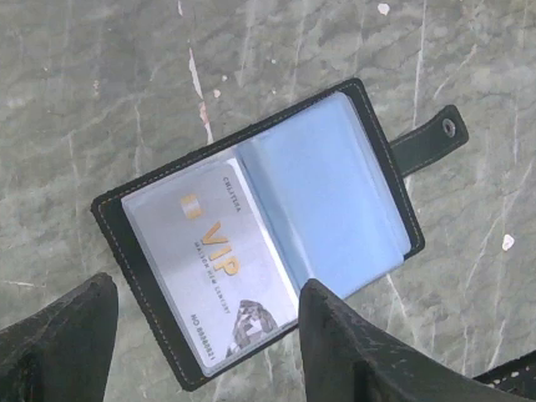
1. Lateral shift needed to align the end effector with the pale VIP credit card at (192,212)? Give it in m.
left 0.012 meters
2. Teleop check — nudging the hand 0.063 meters forward, would it still be short of the pale VIP credit card at (192,212)? Return a boolean.
true
